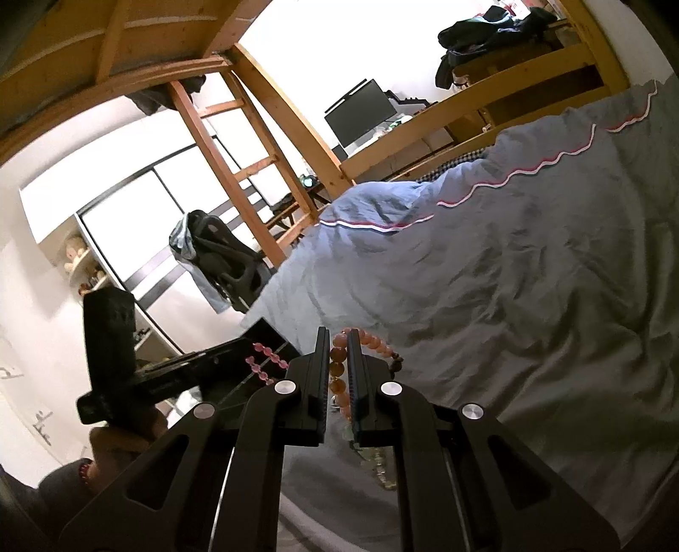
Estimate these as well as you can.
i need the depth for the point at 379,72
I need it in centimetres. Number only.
154.8
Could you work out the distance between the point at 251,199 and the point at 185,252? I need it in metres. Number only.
1.524
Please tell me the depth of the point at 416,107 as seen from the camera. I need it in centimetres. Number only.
156.5
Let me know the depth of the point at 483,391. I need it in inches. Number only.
6.9
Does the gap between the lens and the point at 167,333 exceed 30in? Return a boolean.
True
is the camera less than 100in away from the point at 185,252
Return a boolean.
True
